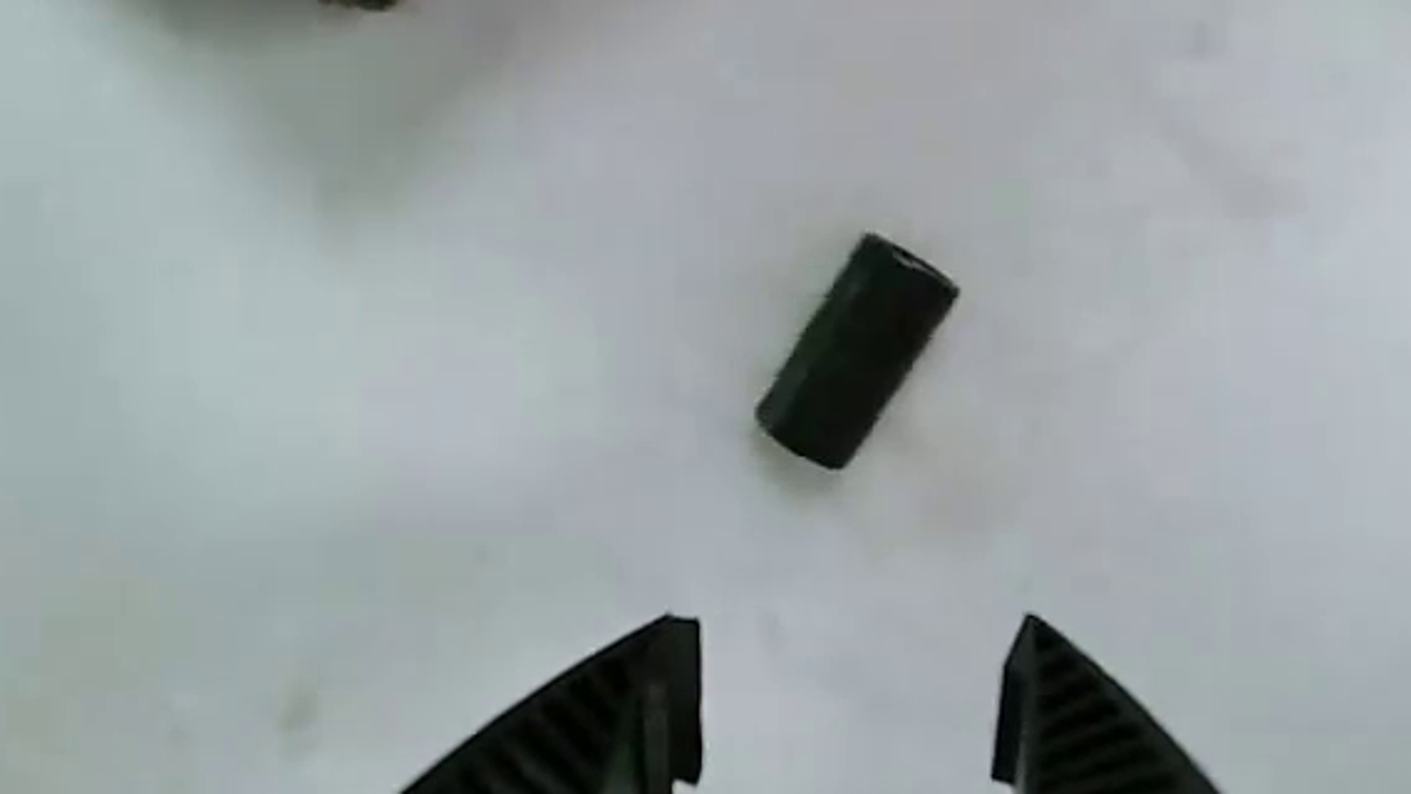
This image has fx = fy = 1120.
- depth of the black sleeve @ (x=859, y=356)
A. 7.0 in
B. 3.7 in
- A. 7.0 in
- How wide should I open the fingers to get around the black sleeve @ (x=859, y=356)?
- 0.7 in.
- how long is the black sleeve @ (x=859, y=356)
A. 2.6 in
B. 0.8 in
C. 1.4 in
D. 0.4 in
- C. 1.4 in
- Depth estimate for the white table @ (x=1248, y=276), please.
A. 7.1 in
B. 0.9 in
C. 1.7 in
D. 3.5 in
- A. 7.1 in
